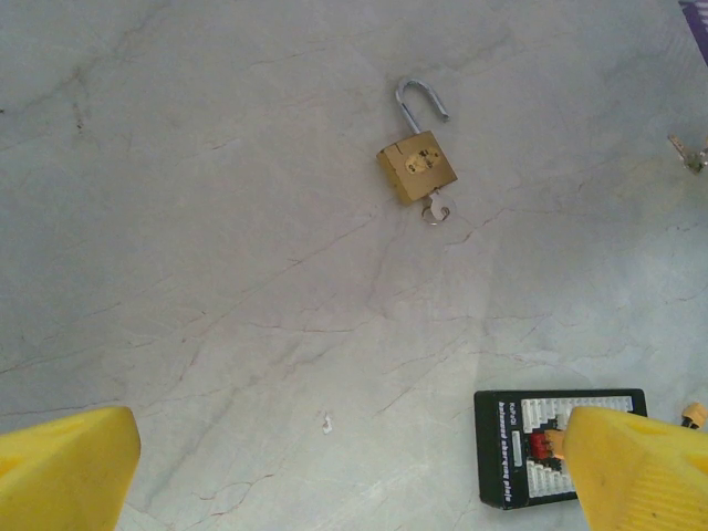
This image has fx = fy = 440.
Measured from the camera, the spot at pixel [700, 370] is 0.38 meters away.
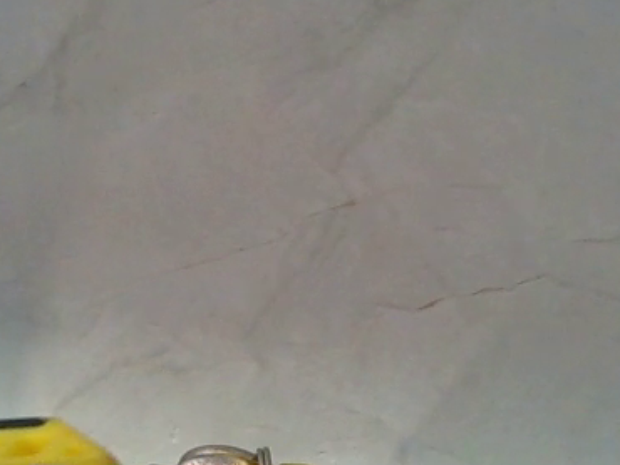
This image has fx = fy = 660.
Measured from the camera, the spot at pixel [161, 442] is 0.35 meters away.
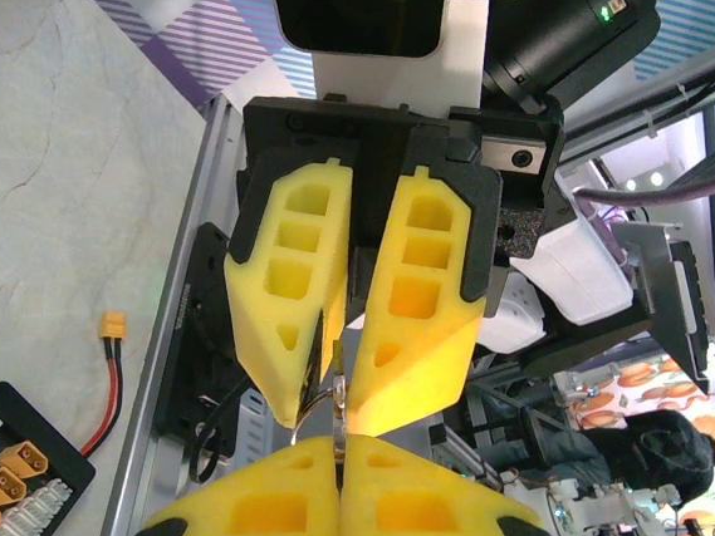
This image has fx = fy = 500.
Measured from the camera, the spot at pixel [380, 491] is 0.07 meters away.
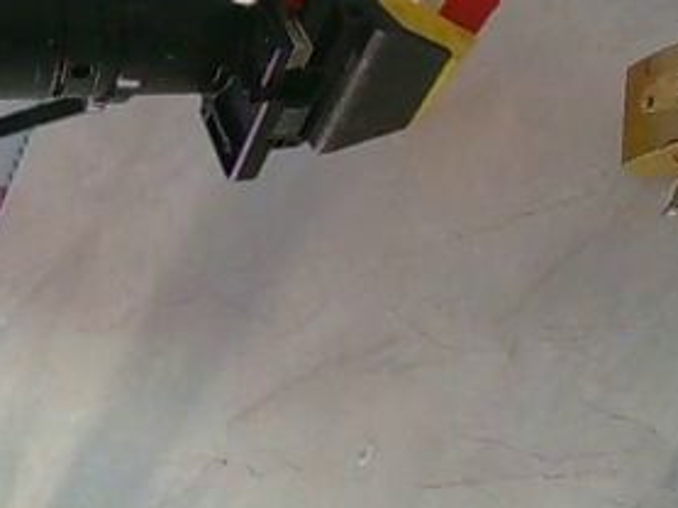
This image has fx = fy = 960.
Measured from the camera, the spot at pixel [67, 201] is 0.70 meters away.
